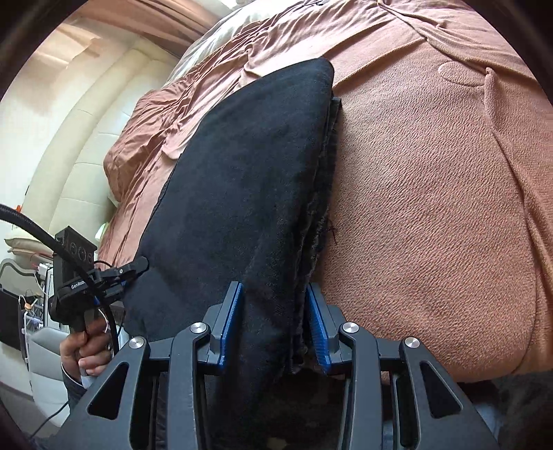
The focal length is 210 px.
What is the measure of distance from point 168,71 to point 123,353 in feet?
5.11

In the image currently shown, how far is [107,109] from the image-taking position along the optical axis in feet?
2.40

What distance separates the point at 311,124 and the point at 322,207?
60 millimetres

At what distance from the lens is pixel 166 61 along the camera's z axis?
3.177 feet

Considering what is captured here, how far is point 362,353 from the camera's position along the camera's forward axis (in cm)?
6.5

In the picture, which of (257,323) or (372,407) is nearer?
(372,407)

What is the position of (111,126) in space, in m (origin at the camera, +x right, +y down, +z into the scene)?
(-0.811, -0.530, 0.759)

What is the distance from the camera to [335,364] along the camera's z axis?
6.6cm

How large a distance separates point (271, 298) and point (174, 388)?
0.215 ft

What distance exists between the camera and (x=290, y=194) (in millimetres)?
126

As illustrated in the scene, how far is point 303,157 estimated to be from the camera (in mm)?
133

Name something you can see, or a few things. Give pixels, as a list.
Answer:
- pale padded headboard (69, 145)
- pants (249, 193)
- blanket (431, 215)

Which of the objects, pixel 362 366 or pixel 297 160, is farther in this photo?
pixel 297 160

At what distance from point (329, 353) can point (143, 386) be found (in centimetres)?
6.8

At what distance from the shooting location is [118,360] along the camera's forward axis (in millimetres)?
53

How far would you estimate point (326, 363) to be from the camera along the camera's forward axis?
0.07 metres

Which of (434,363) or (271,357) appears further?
(271,357)

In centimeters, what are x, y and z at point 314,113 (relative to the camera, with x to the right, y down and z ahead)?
(3.0, -8.9, 14.2)
